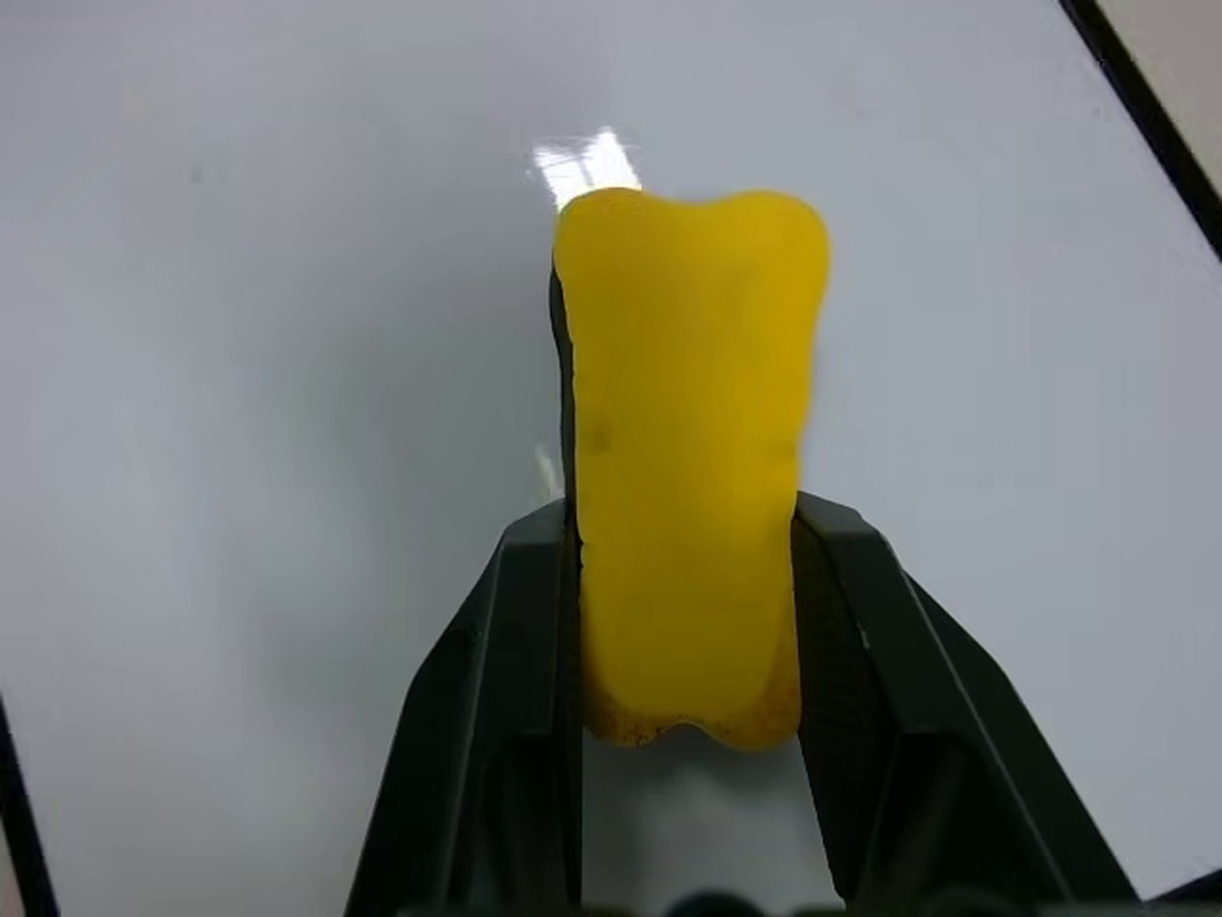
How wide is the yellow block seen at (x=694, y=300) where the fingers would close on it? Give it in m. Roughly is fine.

About 0.03 m across.

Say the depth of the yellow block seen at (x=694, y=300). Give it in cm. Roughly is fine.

9 cm.

